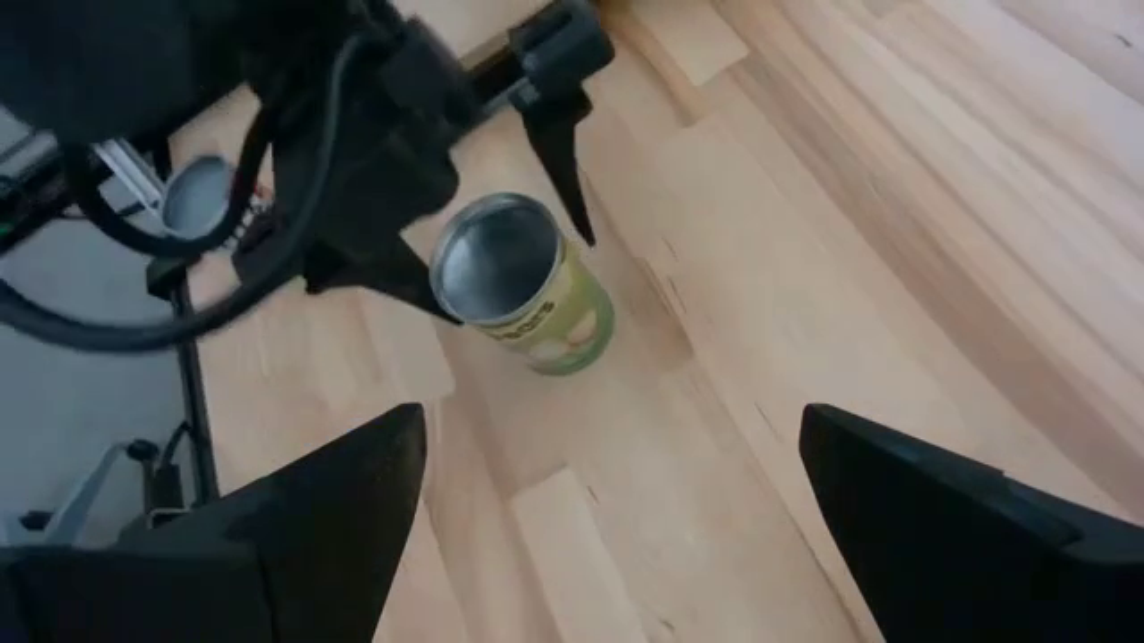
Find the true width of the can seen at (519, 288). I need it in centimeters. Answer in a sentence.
The true width of the can seen at (519, 288) is 6 cm.

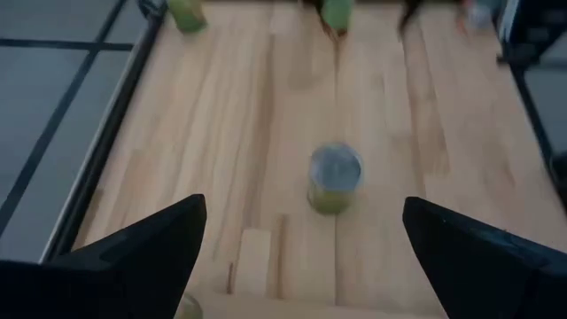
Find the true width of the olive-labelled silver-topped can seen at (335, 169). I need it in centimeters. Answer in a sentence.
The true width of the olive-labelled silver-topped can seen at (335, 169) is 6 cm.

